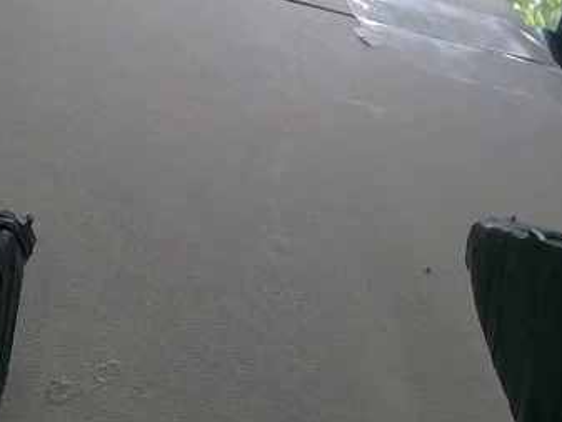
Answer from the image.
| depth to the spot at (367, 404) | 5.3 in |
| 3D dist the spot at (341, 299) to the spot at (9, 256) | 3.3 in |
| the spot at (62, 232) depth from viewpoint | 5.2 in |
